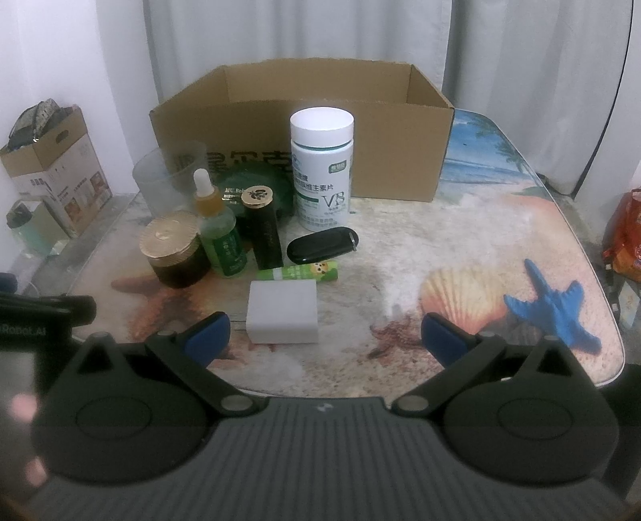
between the surface at (277, 388) and the white vitamin bottle seen at (321, 168) which is further from camera
Answer:
the white vitamin bottle seen at (321, 168)
Tell me the distance from the viewpoint to the surface at (280, 57). (in m)
Answer:
roughly 1.034 m
From the camera, how far is the surface at (337, 276)? (in m)
Answer:
roughly 0.244 m
Which is further into the scene, the surface at (270, 79) or the surface at (260, 277)?
Answer:
the surface at (270, 79)
